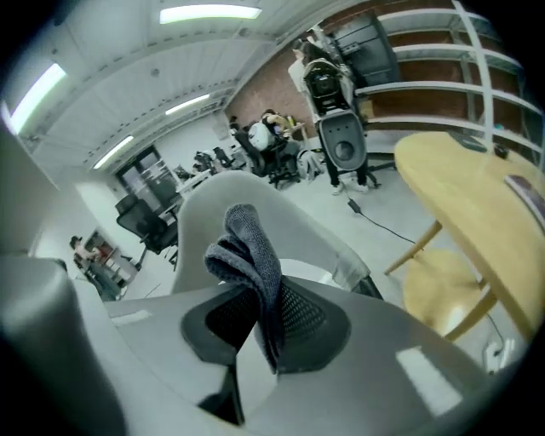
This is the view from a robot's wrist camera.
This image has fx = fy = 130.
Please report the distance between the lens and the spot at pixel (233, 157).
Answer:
About 479.3 centimeters.
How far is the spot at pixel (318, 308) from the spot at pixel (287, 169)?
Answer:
About 221.8 centimeters.
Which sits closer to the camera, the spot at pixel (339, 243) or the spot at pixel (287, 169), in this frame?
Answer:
The spot at pixel (339, 243).
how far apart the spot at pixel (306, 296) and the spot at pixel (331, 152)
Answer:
About 109.6 centimeters.
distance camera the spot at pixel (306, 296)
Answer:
About 7.4 centimeters.
